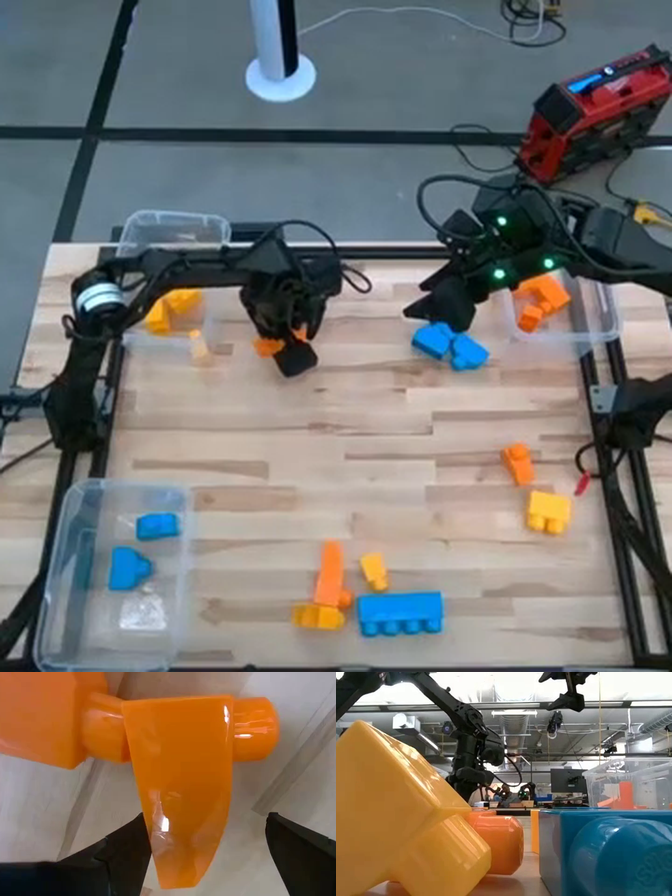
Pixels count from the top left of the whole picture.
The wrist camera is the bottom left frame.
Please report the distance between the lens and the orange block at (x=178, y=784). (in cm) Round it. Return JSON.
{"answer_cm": 7}
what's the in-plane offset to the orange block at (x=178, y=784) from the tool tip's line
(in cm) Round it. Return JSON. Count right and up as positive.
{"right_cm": -2, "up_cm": 3}
